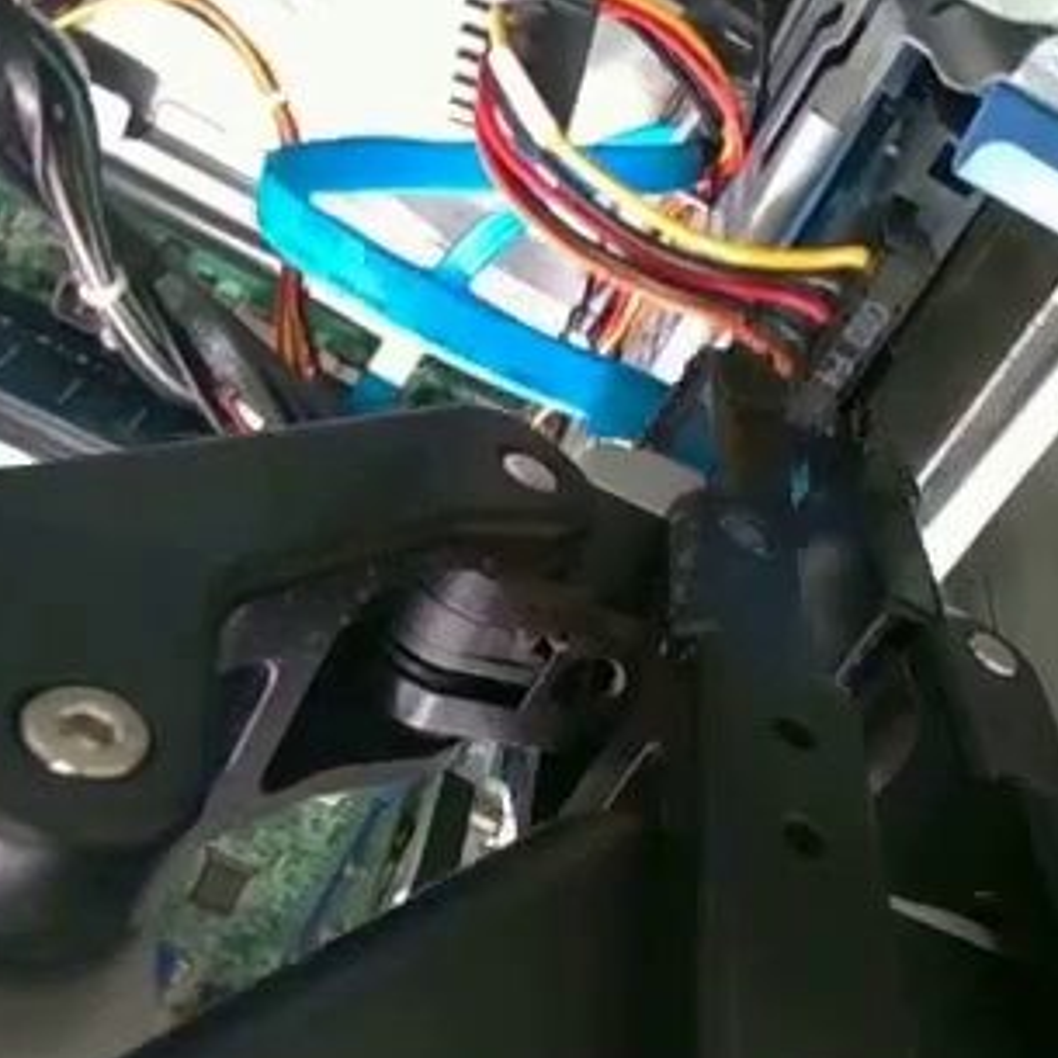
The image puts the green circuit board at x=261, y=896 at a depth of 40.5 cm.
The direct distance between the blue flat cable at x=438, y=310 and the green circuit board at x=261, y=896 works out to 30.1 cm.
